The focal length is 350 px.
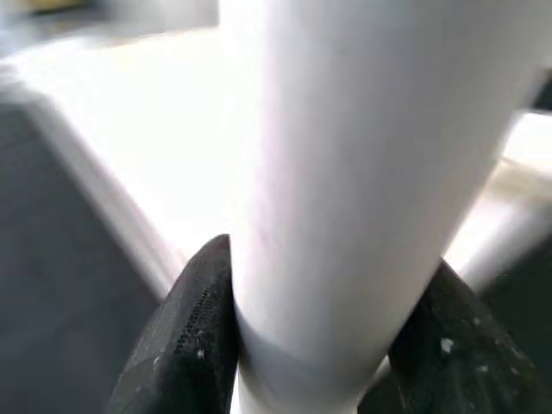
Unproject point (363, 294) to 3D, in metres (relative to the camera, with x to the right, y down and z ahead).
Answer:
(0.013, 0.014, 0.054)

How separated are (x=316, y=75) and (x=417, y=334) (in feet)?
0.168

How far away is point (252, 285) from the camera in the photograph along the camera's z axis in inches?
2.26

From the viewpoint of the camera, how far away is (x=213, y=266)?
7.1 cm

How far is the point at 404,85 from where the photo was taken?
40 mm

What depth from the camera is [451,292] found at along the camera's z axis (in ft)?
0.212

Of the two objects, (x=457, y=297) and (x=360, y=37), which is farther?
(x=457, y=297)

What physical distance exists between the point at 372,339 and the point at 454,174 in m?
0.032

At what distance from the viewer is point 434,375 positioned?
0.063m

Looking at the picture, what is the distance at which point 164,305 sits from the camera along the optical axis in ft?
0.218

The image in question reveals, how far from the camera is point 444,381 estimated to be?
6.1cm

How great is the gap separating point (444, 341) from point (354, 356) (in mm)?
16

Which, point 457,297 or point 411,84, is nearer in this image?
point 411,84

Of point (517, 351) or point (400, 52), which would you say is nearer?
point (400, 52)

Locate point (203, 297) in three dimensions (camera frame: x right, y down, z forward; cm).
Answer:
(-1.4, 1.8, 6.5)

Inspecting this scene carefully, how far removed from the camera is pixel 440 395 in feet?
0.200

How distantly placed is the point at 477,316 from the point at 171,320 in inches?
2.13

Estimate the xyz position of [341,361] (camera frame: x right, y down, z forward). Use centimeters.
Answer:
(1.1, 2.8, 6.2)

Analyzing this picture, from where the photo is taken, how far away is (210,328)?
0.205 feet

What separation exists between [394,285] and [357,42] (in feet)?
0.118
